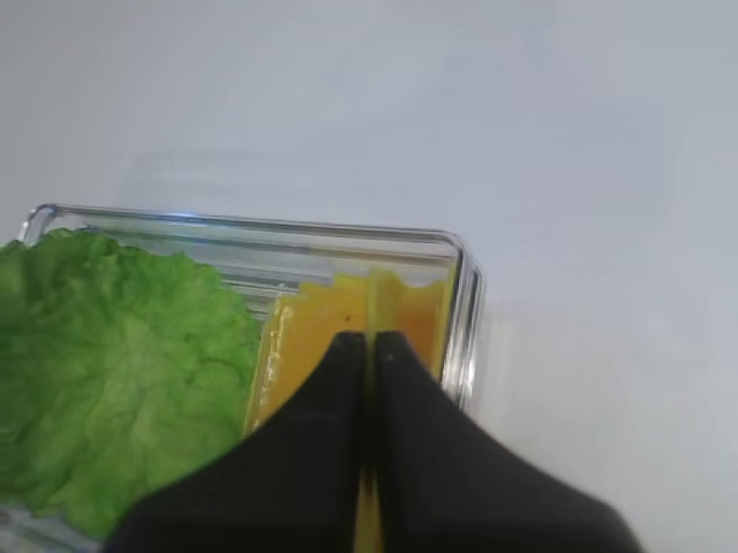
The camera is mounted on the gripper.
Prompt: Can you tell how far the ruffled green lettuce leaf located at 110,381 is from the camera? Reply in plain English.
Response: The distance from the camera to the ruffled green lettuce leaf located at 110,381 is 24 cm.

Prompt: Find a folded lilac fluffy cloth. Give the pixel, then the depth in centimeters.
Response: I can't tell, because I don't see any folded lilac fluffy cloth.

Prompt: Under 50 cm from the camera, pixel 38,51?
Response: yes

